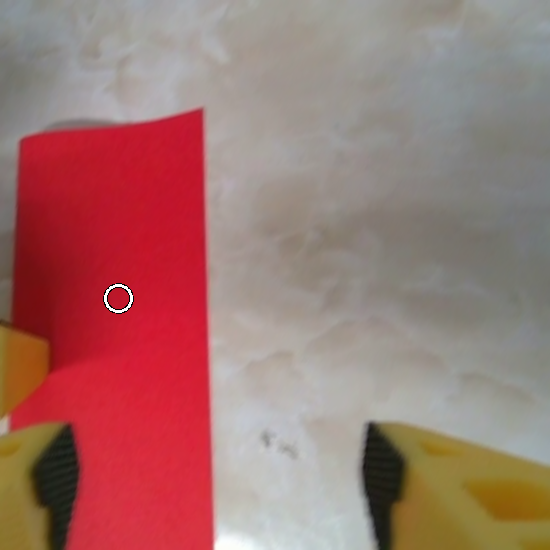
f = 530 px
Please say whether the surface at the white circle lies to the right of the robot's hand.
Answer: nope
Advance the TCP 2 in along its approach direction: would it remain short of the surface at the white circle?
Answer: yep
